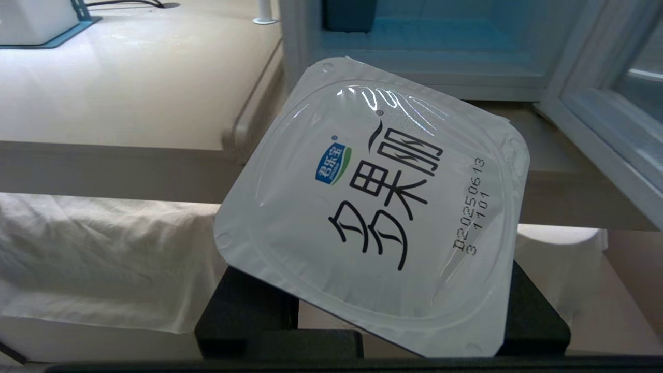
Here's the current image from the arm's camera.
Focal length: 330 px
I'm wondering how far the spot at (88, 326) is from the mini fridge located at (415, 46).
Answer: Around 0.917 meters.
I'm wondering how far the spot at (623, 293) is from the spot at (40, 215).
Answer: Around 1.399 meters.
I'm wondering how far the spot at (623, 259) is from the spot at (74, 81).
Answer: Around 1.237 meters.
I'm wondering how far the spot at (599, 292) is from the spot at (456, 37).
Answer: Around 0.734 meters.
Depth to the mini fridge located at (415, 46), please.
Answer: Around 0.503 meters.
